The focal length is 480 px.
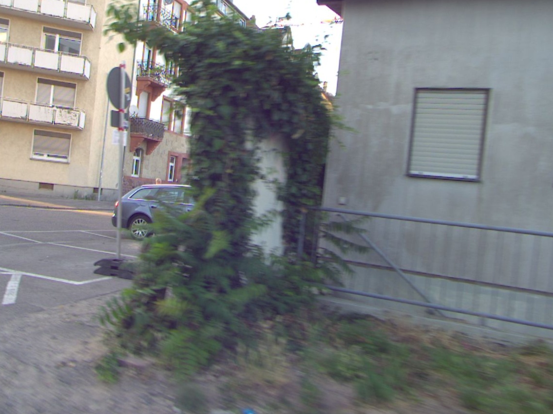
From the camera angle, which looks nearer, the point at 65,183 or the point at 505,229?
the point at 505,229

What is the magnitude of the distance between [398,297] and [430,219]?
1073 mm

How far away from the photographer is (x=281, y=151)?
4.78m

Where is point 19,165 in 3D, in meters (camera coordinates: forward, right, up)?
(25.44, -14.30, 2.25)

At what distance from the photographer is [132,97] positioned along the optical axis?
7155 millimetres

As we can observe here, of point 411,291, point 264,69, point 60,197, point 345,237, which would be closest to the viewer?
point 264,69

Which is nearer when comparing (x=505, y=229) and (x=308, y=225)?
(x=505, y=229)

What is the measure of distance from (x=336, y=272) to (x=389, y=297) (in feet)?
3.91

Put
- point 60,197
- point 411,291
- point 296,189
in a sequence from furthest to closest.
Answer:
point 60,197, point 411,291, point 296,189

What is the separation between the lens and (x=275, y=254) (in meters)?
4.74

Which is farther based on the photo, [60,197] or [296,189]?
[60,197]

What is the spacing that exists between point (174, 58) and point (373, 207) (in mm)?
3232

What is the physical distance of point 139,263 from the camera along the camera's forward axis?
26.9 ft

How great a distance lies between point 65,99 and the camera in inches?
1033

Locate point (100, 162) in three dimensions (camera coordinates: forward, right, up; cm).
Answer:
(2769, -1049, 254)

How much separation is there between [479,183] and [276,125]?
9.00ft

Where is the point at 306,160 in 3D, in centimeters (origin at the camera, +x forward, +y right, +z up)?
(502, 30, 46)

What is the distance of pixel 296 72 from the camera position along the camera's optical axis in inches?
155

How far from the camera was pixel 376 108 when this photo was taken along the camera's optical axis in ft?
19.8

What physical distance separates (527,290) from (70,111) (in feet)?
85.6

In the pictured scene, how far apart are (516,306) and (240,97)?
3870 mm

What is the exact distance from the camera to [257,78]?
12.1 feet

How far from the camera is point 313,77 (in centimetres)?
436
